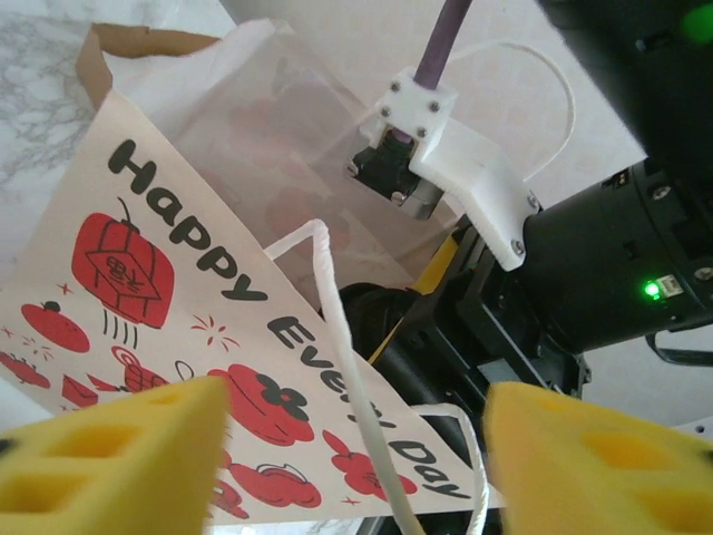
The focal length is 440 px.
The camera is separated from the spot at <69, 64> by 41.4 centimetres.
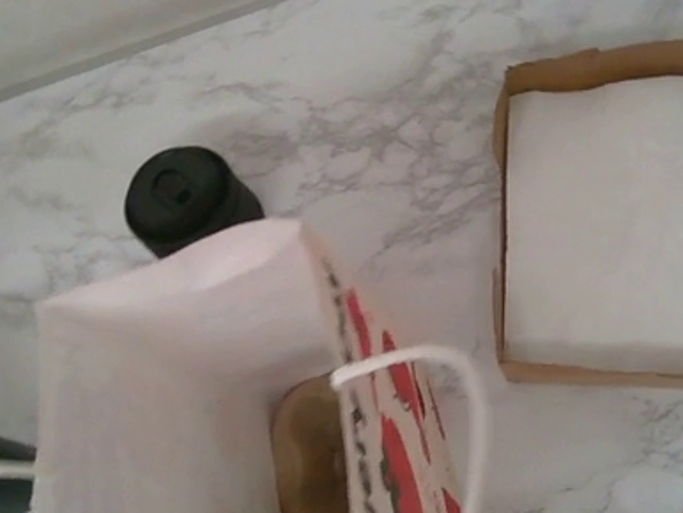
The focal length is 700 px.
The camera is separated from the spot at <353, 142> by 56.6 centimetres.
